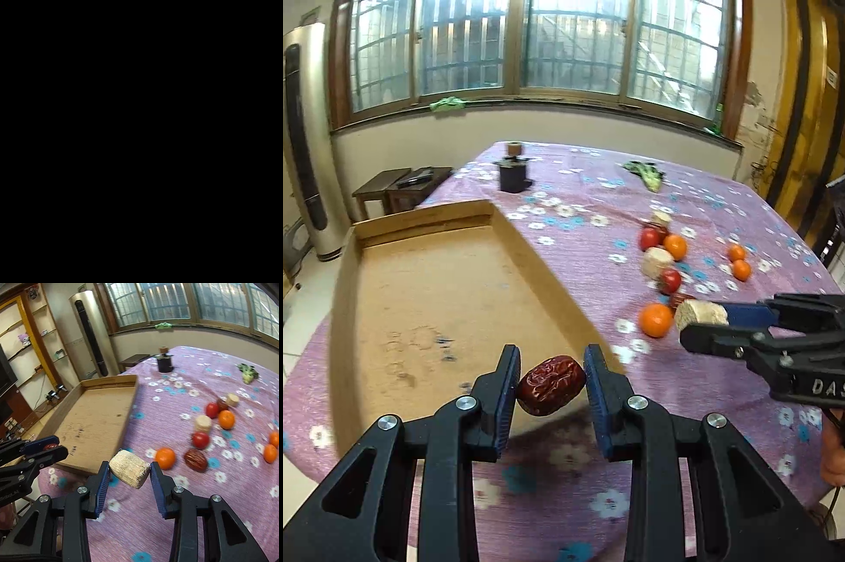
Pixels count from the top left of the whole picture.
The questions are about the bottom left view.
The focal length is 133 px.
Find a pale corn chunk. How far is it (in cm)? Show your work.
Location: (129, 472)
Edge pixels: (112, 458), (146, 479)
Size in the image = sqrt((146 - 112)^2 + (479 - 458)^2) = 40 px
True size ≈ 3.5 cm
Distance from the camera = focal length * true size / size in the image = 133 * 3.5 / 40 = 11.6 cm
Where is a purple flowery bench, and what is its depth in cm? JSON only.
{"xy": [201, 484], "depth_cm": 16.3}
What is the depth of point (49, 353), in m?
1.477
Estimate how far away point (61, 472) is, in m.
0.232
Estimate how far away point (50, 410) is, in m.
1.526
